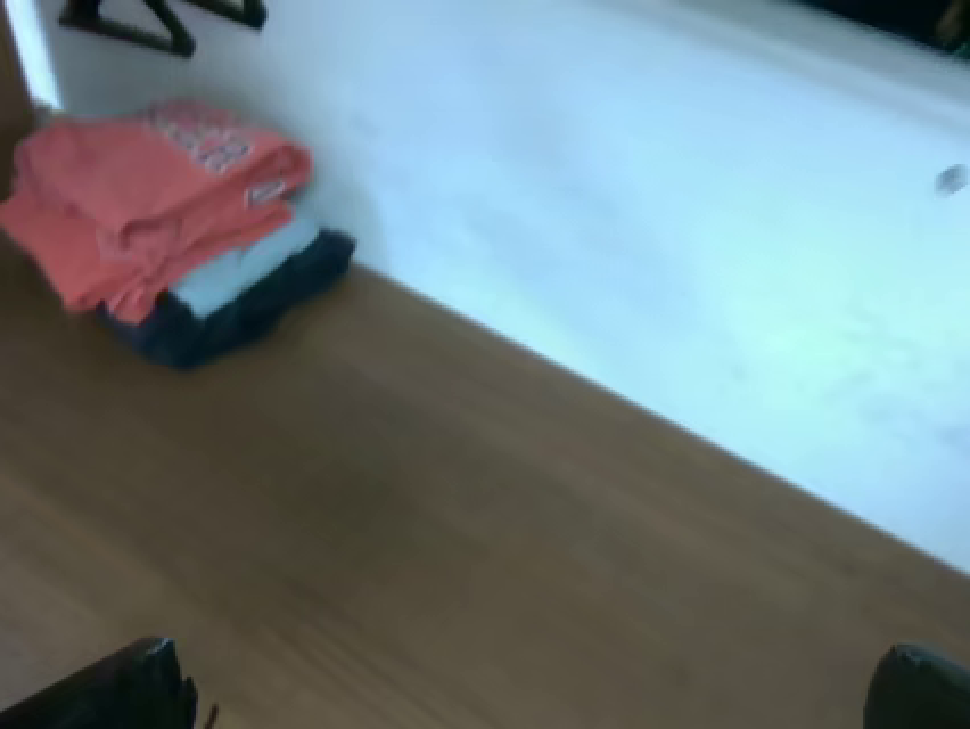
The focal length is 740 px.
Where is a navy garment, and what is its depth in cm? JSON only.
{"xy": [181, 340], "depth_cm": 70.7}
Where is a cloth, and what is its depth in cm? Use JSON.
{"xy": [237, 269], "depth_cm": 73.8}
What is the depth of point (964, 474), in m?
0.658
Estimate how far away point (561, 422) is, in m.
0.769
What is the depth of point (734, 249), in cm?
65.2
